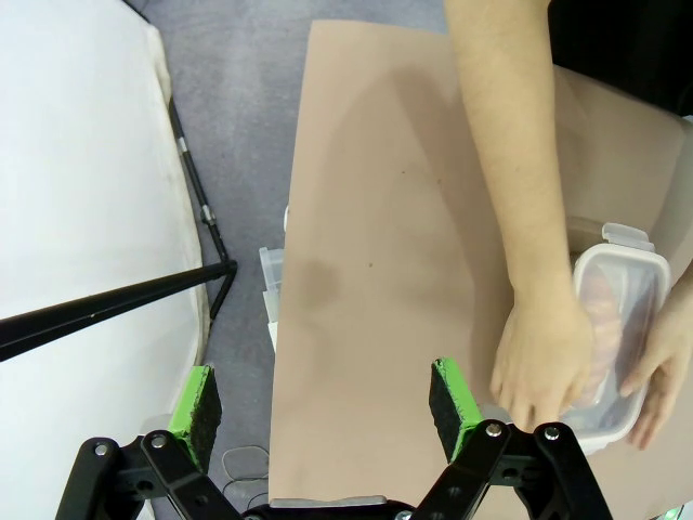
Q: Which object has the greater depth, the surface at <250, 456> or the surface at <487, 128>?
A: I'd go with the surface at <250, 456>.
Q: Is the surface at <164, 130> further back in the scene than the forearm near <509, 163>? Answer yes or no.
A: Yes.
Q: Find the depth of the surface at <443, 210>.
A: Roughly 33.6 centimeters from the viewpoint.
